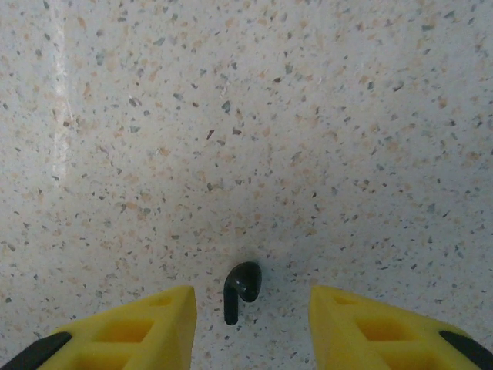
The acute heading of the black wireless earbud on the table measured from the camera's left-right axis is 64 deg.
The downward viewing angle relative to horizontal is 76 deg.
